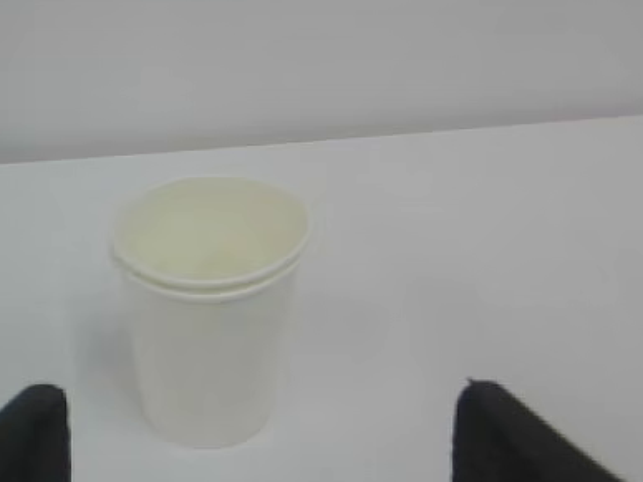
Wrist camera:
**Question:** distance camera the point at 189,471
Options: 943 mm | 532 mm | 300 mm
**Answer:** 300 mm

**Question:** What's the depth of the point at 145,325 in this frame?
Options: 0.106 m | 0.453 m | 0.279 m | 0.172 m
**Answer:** 0.279 m

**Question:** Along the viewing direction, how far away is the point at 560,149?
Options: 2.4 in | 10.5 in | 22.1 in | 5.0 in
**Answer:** 22.1 in

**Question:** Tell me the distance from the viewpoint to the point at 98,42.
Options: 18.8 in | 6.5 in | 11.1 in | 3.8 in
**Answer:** 18.8 in

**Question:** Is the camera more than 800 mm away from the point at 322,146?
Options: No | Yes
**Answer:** No

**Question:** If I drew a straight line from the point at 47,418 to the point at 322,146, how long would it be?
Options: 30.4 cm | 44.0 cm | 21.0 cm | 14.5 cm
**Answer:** 44.0 cm

